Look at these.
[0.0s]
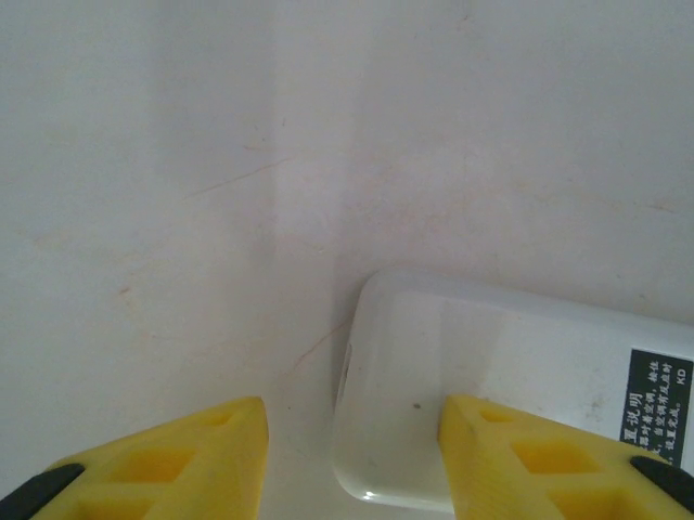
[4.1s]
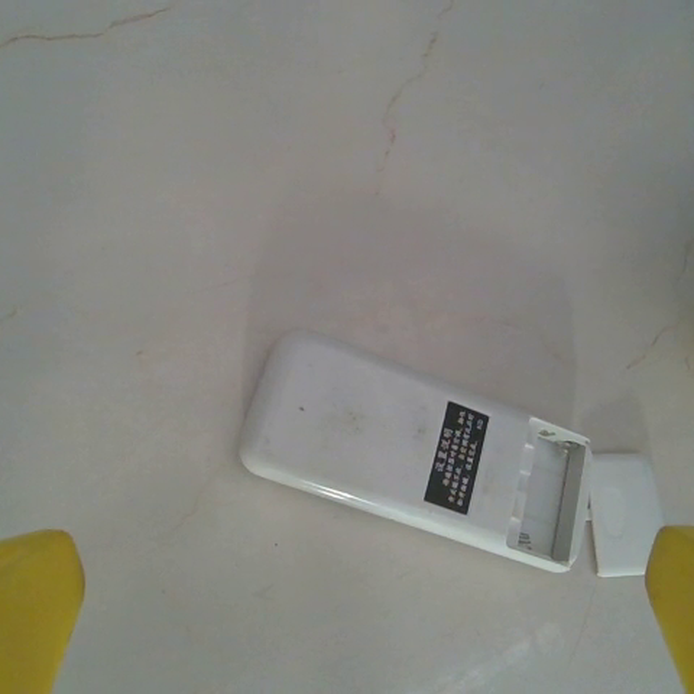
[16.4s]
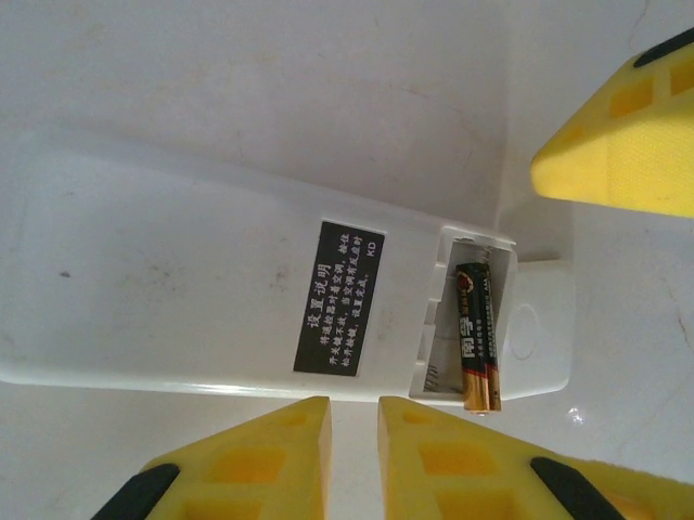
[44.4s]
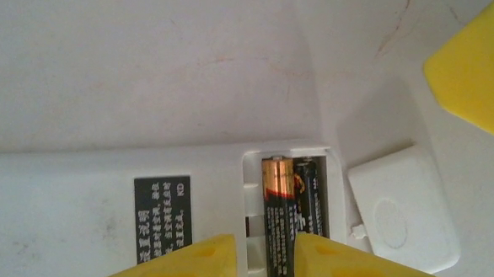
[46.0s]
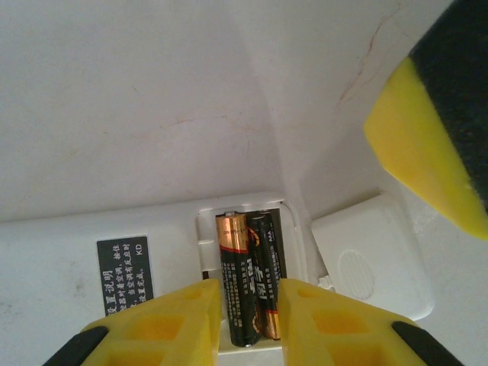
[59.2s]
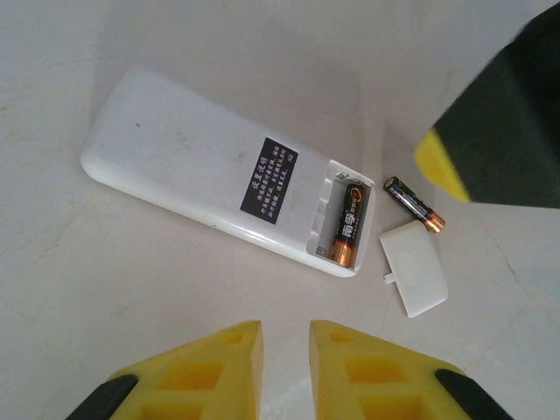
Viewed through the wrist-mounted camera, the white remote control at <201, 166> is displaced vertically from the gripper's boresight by 2.6 cm up.
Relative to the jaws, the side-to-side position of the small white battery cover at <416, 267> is 7.3 cm right.
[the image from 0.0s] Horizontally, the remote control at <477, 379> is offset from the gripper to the right.
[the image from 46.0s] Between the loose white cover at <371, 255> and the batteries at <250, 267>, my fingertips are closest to the batteries.
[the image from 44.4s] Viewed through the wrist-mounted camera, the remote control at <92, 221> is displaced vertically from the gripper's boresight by 0.3 cm up.
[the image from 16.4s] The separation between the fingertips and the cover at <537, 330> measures 8.7 cm.
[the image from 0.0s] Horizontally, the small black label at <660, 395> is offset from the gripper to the right.
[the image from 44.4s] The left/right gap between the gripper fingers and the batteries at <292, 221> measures 0.9 cm right.
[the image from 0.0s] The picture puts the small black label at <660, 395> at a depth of 10.0 cm.
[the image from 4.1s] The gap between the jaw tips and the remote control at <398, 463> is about 10.3 cm.
